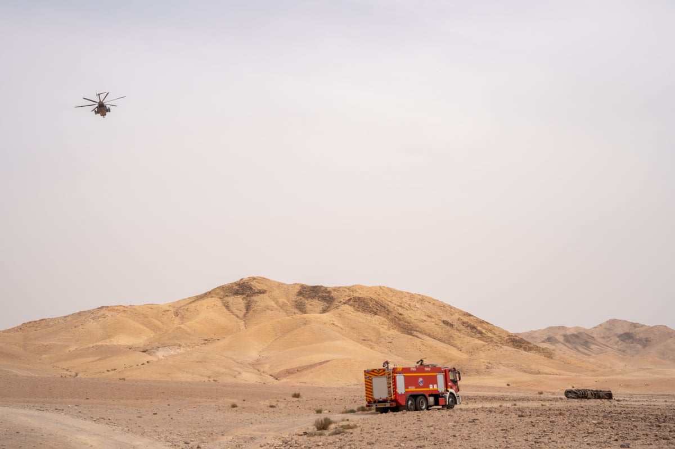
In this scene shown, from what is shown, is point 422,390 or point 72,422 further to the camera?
point 422,390

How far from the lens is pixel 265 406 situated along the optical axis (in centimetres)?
4497

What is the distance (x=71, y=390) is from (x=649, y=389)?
171 ft

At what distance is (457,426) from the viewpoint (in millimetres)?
27641

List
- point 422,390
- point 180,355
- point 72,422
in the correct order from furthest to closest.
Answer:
point 180,355, point 422,390, point 72,422

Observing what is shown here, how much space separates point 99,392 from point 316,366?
32560 millimetres

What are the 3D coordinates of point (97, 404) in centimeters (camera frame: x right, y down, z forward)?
(-1585, 1187, 4178)

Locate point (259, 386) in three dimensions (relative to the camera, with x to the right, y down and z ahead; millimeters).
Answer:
(-7544, 15575, 60938)

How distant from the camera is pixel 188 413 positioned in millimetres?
38281

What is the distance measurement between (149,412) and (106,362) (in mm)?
45342

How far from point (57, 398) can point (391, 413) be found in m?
24.2

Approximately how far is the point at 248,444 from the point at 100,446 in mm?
5987

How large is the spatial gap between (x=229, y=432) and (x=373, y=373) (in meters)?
10.5

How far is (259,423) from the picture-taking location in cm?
3422

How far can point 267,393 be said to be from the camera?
181 ft

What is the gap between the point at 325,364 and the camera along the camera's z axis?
76.2 meters

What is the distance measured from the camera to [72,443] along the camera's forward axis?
23484 millimetres

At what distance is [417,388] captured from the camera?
37719mm

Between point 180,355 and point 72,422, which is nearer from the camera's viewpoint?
point 72,422

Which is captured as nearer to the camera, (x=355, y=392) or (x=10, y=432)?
(x=10, y=432)

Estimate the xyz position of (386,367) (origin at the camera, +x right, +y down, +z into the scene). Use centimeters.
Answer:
(291, 844, 3744)

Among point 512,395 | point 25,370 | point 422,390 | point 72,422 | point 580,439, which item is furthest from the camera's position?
point 25,370

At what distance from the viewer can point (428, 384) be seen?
1506 inches
